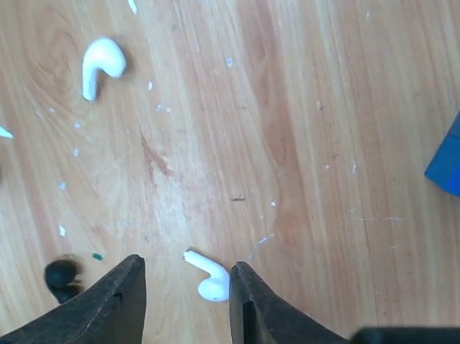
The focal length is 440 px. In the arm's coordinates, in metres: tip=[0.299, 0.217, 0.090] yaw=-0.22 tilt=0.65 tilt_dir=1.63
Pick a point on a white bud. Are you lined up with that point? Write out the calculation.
White bud: pixel (211, 283)
Going straight down, the gripper lands at: (224, 214)
Gap right in the image ~ -0.005 m
Gap up in the image ~ -0.035 m
Image right, in the arm's axes = (cos(yaw), sin(yaw)) = (cos(-0.22), sin(-0.22)) = (0.976, -0.218)
Image up, in the arm's axes = (-sin(yaw), cos(yaw)) = (0.218, 0.976)
Move = gap right * image right + gap up * image up = -0.005 * (0.976, -0.218) + (-0.035) * (0.218, 0.976) = (-0.013, -0.033) m
Target = tip + move = (0.299, 0.217) + (-0.013, -0.033) = (0.286, 0.184) m
Length of the move = sqrt((-0.013)**2 + (-0.033)**2) = 0.035 m
Lined up (within 0.02 m)? 0.035 >= 0.02, so no
